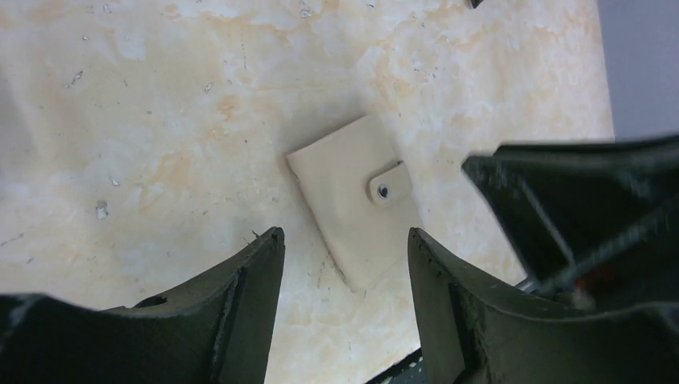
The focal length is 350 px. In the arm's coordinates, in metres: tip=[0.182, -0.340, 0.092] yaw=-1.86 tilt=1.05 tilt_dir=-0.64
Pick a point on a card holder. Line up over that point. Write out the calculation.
Card holder: pixel (353, 201)
Spot straight below the gripper: (277, 231)
Gap right in the image ≈ 0.049 m
Gap up in the image ≈ 0.021 m
Image right, in the arm's axes = (cos(yaw), sin(yaw)) = (cos(-1.86), sin(-1.86)) = (-0.285, -0.958)
Image up, in the arm's axes = (-sin(yaw), cos(yaw)) = (0.958, -0.285)
Move = gap right × image right + gap up × image up = 0.049 × (-0.285, -0.958) + 0.021 × (0.958, -0.285) = (0.006, -0.053) m
New position = tip + move = (0.182, -0.340) + (0.006, -0.053) = (0.188, -0.393) m
Length of the move = √(0.006² + (-0.053)²) = 0.053 m
Already lined up (within 0.02 m)? 0.053 ≥ 0.02, so no
